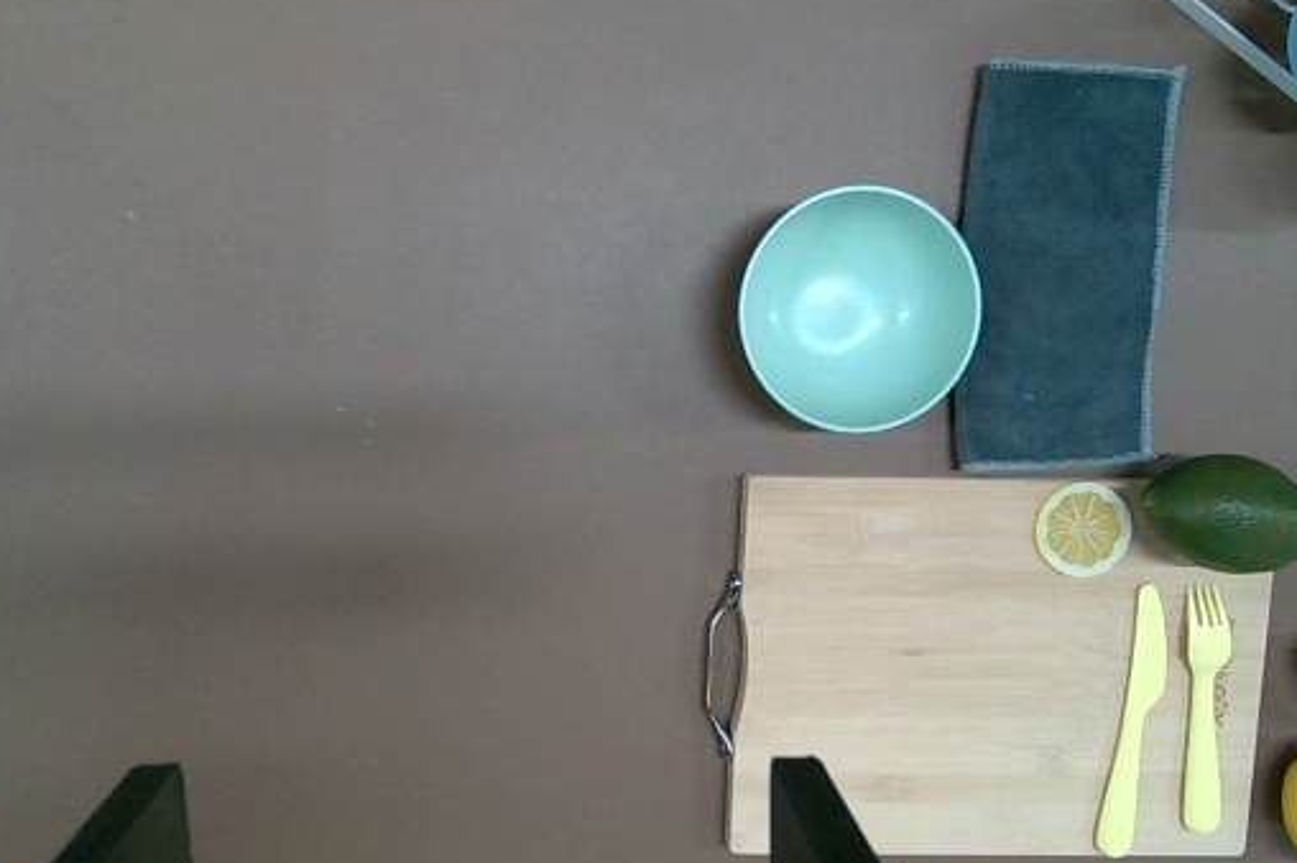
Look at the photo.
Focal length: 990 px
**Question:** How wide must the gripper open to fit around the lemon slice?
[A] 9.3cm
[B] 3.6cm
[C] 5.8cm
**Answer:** [C] 5.8cm

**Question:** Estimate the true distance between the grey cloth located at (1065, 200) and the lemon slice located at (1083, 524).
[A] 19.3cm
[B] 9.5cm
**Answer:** [A] 19.3cm

